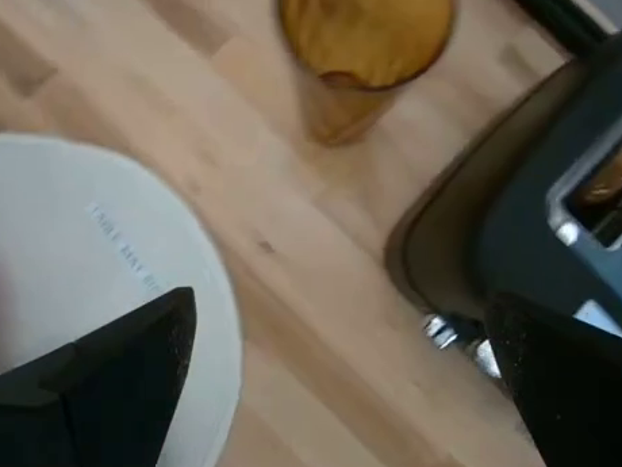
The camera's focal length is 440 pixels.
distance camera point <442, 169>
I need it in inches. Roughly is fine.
Somewhere near 14 inches.
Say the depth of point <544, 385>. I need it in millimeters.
Approximately 85 millimeters.
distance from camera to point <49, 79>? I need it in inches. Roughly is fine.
The camera is 15 inches from point <49, 79>.
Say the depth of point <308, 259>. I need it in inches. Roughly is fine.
14 inches, roughly.
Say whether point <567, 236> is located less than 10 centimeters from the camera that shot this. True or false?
false
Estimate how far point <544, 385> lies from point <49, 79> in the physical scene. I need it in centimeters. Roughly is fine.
Somewhere around 43 centimeters.
